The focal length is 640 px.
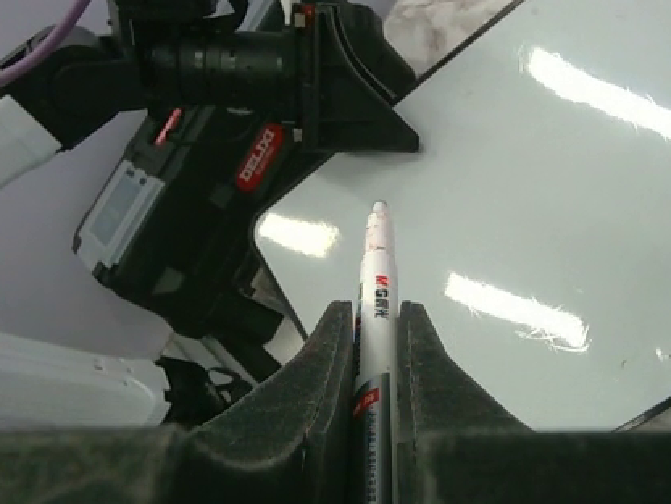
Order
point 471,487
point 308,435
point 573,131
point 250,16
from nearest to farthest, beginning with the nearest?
point 471,487 < point 308,435 < point 573,131 < point 250,16

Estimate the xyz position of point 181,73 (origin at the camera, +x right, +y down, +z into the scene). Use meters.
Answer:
(-0.101, -0.118, 0.426)

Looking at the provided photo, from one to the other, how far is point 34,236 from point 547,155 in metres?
0.631

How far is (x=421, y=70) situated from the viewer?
0.792 meters

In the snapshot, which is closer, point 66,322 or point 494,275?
point 494,275

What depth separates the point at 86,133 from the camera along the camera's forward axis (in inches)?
17.29

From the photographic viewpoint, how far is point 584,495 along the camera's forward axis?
0.106ft

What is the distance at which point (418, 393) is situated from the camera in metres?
0.088

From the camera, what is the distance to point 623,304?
0.416 metres

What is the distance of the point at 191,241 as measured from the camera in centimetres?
67.6

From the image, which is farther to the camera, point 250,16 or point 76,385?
point 250,16

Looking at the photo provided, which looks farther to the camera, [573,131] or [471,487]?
[573,131]

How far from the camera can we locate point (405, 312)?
0.129m

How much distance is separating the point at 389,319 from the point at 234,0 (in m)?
0.389

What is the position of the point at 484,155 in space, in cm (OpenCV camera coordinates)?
(11.2, -7.2, 46.4)

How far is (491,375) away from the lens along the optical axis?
0.457m

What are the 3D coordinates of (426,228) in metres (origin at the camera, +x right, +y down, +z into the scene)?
(0.071, -0.018, 0.484)

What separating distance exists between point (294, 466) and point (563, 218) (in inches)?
16.84

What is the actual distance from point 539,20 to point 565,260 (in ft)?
0.587

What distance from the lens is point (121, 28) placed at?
1.363 ft

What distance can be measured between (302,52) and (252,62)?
1.32 inches

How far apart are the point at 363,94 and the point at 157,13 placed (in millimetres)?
144

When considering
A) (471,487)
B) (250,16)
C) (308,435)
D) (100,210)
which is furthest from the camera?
(100,210)
